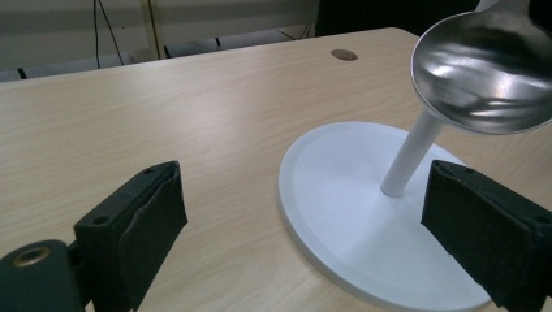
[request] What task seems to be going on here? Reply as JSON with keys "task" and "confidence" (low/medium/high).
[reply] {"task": "handling or reaching for a ladle by a white stand", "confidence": "low"}
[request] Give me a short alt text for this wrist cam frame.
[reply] Gripper view of a desk with a ladle
[request] Next: the spot at (x=428, y=91) or the spot at (x=205, y=91), which is closer to the camera?
[reply] The spot at (x=428, y=91).
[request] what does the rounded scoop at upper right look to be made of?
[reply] Shiny metal, probably stainless steel
[request] depth from camera for the spot at (x=139, y=239)
Measure in centimetres.
[reply] I'd estimate 7 cm.
